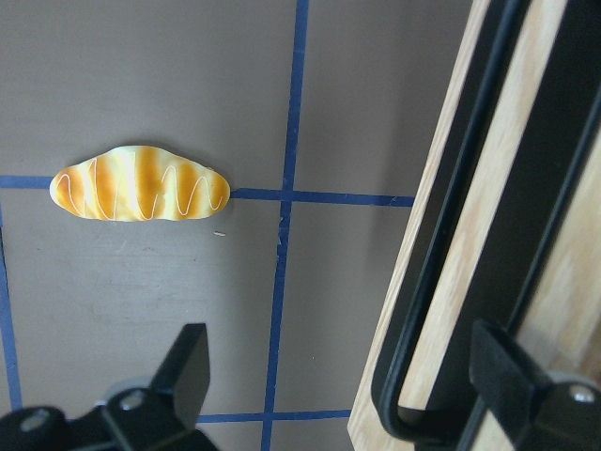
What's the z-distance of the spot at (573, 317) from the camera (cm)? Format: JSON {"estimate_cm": 12.9}
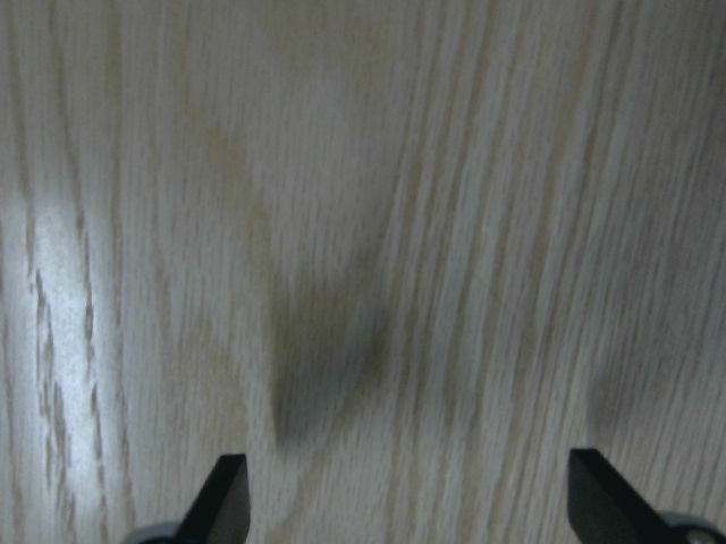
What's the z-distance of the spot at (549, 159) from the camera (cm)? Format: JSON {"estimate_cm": 15.9}
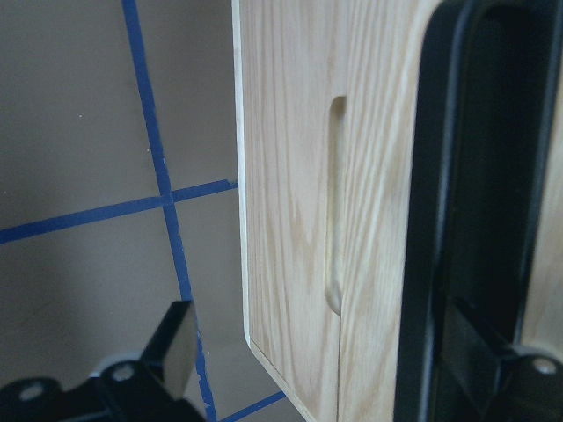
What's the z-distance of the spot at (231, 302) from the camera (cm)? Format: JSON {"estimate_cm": 37.0}
